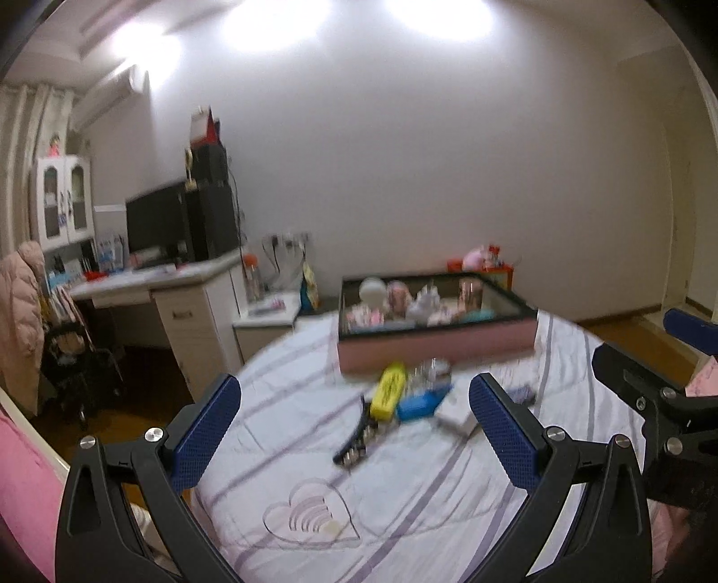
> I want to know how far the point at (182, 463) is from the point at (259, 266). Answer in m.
1.522 m
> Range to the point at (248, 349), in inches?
48.8 in
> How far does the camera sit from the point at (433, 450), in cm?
20.7 cm
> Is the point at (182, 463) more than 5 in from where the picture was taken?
No
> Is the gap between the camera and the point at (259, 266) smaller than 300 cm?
Yes
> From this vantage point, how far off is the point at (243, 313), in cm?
129.7 cm
